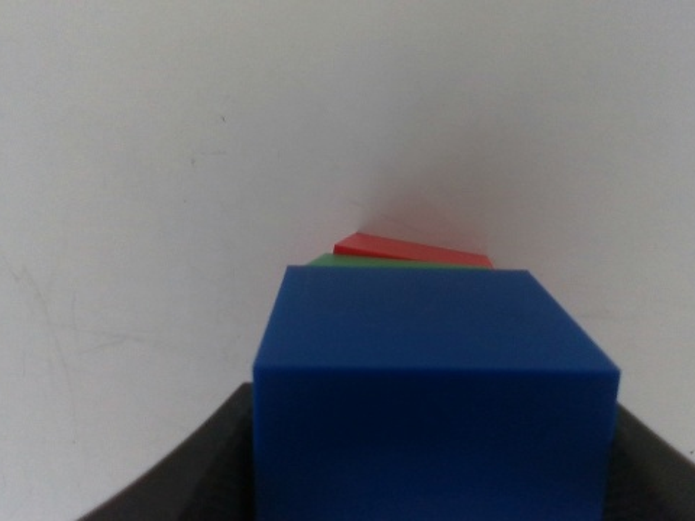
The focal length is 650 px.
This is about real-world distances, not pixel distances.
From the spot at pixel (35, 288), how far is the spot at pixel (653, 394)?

236 mm

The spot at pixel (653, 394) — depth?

238 mm

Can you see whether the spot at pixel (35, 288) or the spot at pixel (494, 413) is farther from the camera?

The spot at pixel (35, 288)

